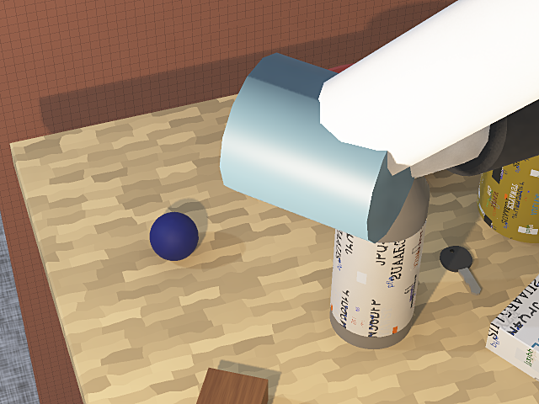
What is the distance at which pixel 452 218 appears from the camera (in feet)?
3.461

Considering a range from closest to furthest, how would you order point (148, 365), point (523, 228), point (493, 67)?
point (493, 67)
point (148, 365)
point (523, 228)

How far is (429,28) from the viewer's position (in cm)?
43.6

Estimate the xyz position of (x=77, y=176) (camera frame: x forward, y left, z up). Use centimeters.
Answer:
(108.7, 16.8, 2.2)

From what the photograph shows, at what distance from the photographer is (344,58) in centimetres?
149.0

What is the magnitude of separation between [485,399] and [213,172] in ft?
1.048

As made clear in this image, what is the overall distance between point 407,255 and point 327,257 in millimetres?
145

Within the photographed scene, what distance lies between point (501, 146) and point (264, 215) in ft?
1.807

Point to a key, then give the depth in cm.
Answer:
(460,265), 101.3 cm

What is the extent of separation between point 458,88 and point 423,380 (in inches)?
21.18

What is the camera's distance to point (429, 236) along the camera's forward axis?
103.9 cm

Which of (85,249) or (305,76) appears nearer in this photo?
(305,76)

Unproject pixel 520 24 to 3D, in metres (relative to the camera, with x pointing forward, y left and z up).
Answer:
(0.408, -0.082, 0.058)

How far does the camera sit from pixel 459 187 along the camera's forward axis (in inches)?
42.58

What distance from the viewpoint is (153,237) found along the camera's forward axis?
997 millimetres

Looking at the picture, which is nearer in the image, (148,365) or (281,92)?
(281,92)

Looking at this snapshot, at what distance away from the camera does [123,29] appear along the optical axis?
135.2 centimetres

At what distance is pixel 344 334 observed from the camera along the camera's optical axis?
3.136 ft
